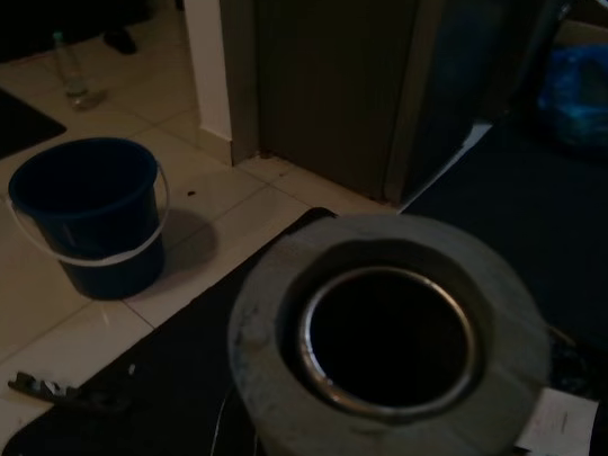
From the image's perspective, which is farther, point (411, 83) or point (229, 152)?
point (229, 152)

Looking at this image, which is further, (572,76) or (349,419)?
(572,76)

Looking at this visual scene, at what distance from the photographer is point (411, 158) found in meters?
1.076

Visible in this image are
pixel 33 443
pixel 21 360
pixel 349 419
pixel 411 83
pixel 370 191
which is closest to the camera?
pixel 349 419

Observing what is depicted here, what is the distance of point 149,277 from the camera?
946 mm

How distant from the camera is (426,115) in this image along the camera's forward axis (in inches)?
40.59

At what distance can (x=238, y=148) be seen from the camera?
127.7 cm

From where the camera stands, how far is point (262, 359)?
8.1 cm

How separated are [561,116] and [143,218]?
121.9 cm

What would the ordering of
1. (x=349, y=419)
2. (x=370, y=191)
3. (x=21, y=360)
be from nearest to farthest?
(x=349, y=419), (x=21, y=360), (x=370, y=191)

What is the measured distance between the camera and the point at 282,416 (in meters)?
0.075

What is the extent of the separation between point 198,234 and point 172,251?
0.246 feet

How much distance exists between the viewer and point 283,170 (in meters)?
1.276

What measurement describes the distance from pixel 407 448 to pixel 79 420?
31.82 inches

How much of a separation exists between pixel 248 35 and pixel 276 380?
1.153 meters

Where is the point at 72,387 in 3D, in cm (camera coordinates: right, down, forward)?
(-39.2, 27.1, 76.2)

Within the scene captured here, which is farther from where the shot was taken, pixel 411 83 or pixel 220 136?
pixel 220 136

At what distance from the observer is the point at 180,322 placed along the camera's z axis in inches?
34.73

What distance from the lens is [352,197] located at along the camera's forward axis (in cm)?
119.3

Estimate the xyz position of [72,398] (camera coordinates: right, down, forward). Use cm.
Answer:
(-38.0, 28.0, 73.8)

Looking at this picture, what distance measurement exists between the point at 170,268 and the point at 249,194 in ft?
1.007

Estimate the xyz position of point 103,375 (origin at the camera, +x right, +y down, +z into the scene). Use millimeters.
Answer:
(-354, 260, 792)
